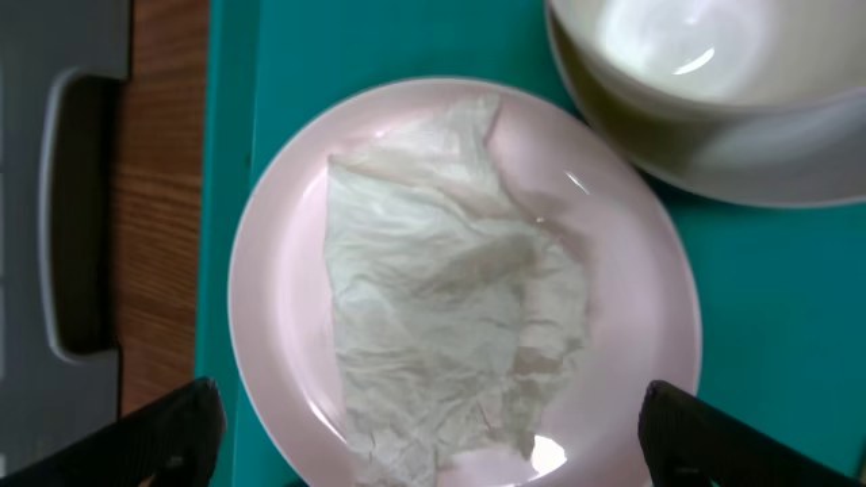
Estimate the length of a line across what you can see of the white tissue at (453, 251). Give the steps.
Real size: about 13.6 cm
Opposite edges: (439, 114), (473, 448)
Size in the image = sqrt((473 - 439)^2 + (448 - 114)^2) = 336 px
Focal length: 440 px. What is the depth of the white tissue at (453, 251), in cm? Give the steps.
Depth = focal length * real size / size in the image = 440 * 13.6 / 336 = 17.8 cm
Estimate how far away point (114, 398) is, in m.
0.256
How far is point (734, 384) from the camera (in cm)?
15.8
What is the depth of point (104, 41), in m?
0.224
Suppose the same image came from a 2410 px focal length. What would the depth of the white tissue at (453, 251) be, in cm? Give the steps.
Depth = focal length * real size / size in the image = 2410 * 13.6 / 336 = 97.5 cm
